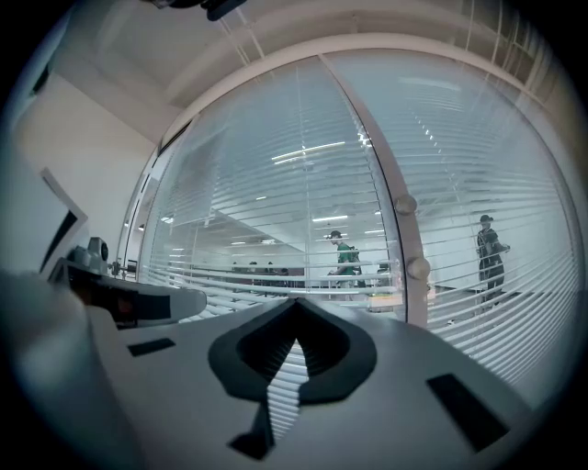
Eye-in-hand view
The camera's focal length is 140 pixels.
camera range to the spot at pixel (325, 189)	27.0 cm
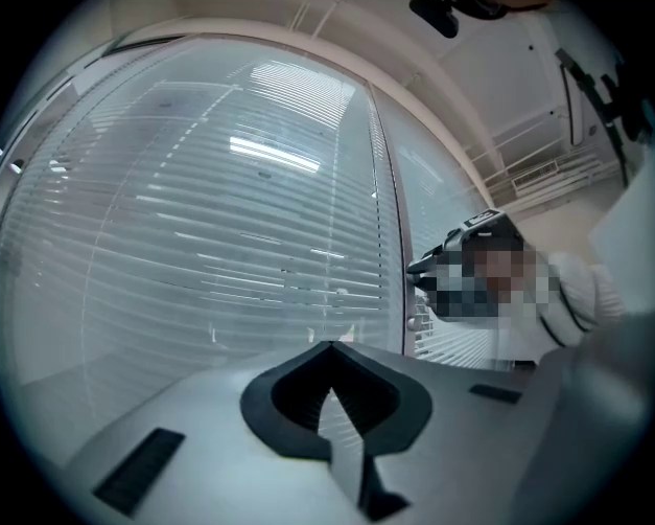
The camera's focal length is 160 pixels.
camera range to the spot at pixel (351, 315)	25.4 cm
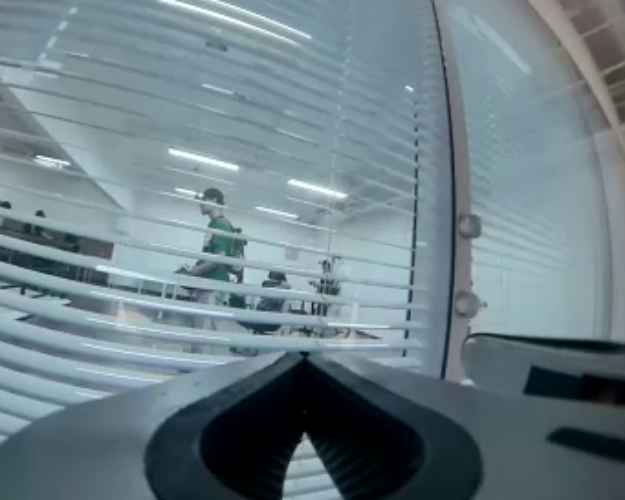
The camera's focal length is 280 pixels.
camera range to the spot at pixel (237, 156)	23.7 cm
